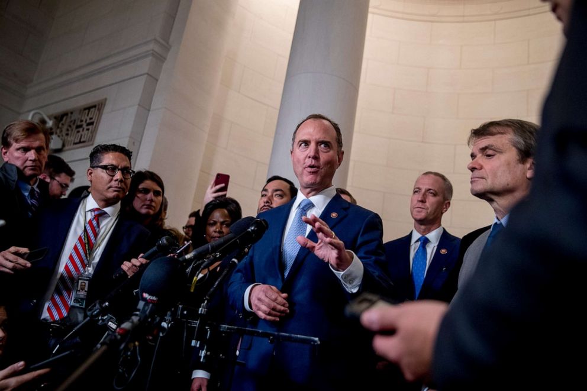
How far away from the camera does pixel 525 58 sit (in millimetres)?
7266

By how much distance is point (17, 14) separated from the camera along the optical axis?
8.16m

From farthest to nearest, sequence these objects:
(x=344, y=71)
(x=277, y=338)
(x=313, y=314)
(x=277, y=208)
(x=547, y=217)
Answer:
(x=344, y=71)
(x=277, y=208)
(x=313, y=314)
(x=277, y=338)
(x=547, y=217)

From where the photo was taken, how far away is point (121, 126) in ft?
20.9

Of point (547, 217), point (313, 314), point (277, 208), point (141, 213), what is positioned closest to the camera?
point (547, 217)

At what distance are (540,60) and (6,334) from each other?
24.2ft

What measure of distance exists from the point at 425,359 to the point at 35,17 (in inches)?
379

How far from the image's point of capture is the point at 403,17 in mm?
8117

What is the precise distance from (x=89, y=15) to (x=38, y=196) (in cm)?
576

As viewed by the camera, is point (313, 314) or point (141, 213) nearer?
point (313, 314)

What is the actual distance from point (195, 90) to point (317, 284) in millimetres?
5064

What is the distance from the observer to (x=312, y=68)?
4.97m

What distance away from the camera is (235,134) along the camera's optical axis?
23.2ft

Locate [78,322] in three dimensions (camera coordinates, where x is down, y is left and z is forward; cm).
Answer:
(67, 114, 259)

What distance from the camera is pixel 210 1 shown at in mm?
6922

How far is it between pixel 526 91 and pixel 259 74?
395 centimetres

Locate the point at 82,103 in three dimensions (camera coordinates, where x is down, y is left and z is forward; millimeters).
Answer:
(-1351, 3088, 7137)

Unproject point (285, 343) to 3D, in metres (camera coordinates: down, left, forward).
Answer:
(0.61, 0.03, 2.00)

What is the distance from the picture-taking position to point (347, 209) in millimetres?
2307

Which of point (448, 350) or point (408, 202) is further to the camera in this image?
point (408, 202)

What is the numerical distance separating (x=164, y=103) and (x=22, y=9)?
4.07 m

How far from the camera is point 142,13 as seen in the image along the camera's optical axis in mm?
7195

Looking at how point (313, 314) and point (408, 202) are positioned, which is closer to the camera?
point (313, 314)
